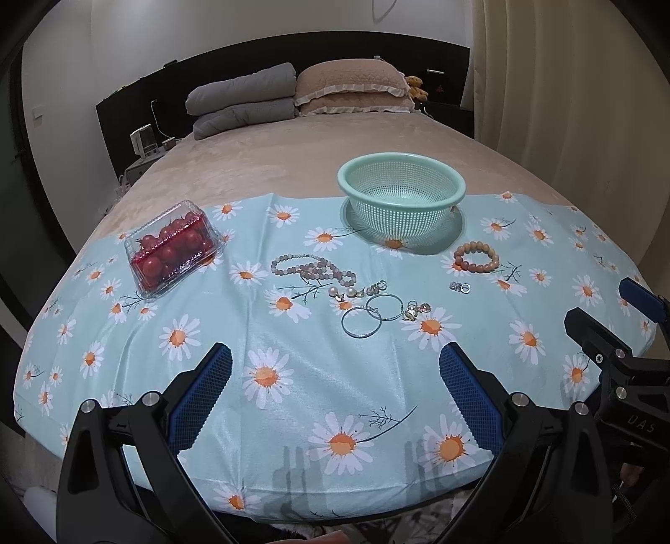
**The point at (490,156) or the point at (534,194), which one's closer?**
The point at (534,194)

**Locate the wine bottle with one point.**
The camera can't see the wine bottle from here.

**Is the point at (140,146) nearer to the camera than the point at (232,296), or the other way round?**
The point at (232,296)

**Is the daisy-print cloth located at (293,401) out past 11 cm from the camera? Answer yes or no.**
Yes

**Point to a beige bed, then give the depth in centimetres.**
(293,155), 69.3 cm

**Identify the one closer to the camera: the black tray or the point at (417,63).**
I can't find the black tray in this picture.

